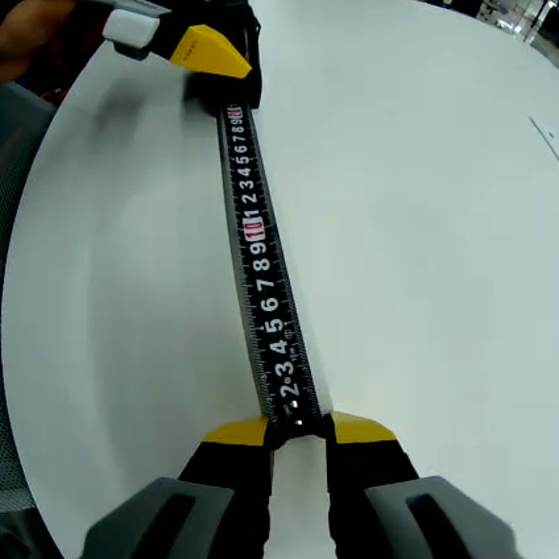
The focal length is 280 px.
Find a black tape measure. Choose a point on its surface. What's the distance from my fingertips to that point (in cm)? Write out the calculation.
Where the fingertips would meet: at (297, 412), depth ≈ 12.5 cm
Black tape measure: at (269, 313), depth ≈ 12.0 cm
Ahead = object depth - fingertip depth = 12.0 - 12.5 = -0.5 cm
Right of the fingertips ≈ -1.2 cm
Down from the fingertips ≈ -4.9 cm
Straight-line distance = sqrt(ahead^2 + right^2 + down^2) = sqrt((-0.5)^2 + (-1.2)^2 + (-4.9)^2) = 5.1 cm
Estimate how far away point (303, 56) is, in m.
0.207
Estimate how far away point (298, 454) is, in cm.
12.1
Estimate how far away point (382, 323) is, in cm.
14.0
